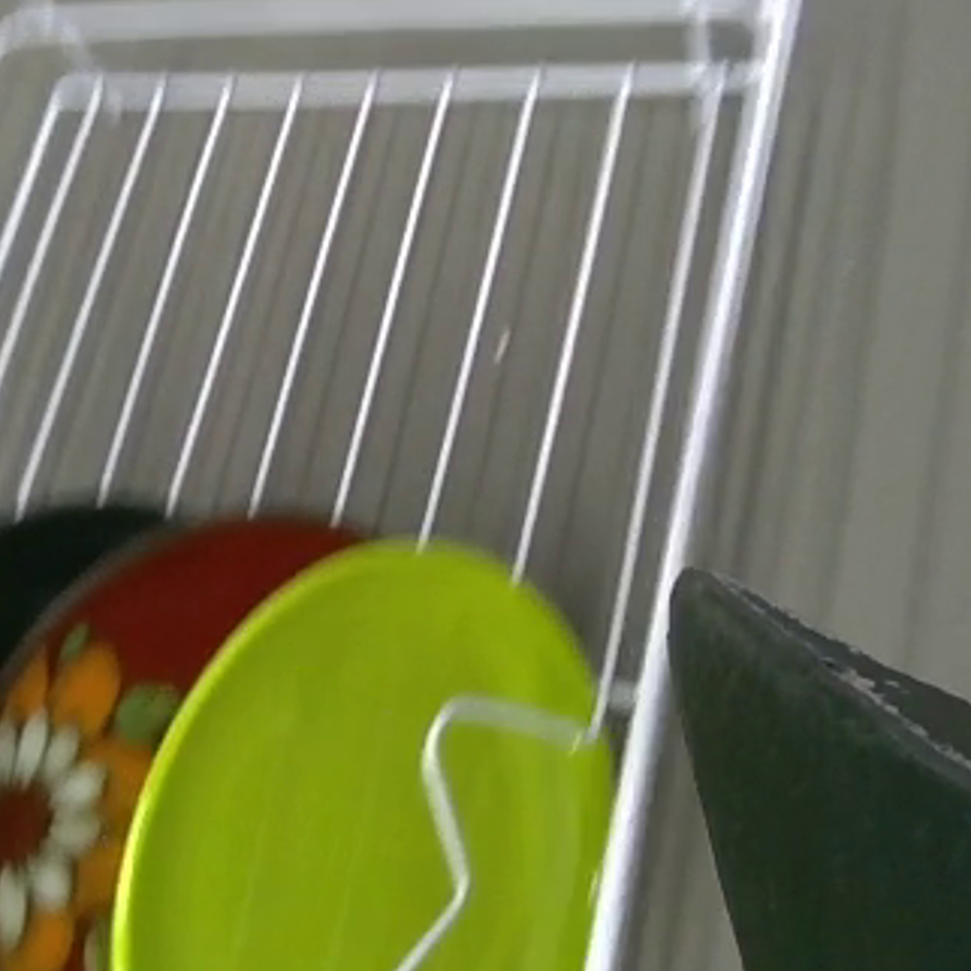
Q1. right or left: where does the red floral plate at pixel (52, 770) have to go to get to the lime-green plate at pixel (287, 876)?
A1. right

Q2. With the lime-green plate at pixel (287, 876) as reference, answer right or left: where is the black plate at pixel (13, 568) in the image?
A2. left

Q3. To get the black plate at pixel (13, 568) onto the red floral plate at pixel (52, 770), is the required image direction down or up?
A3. down

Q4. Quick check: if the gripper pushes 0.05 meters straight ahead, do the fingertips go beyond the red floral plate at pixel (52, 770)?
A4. yes

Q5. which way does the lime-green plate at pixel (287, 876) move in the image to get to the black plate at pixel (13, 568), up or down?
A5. up

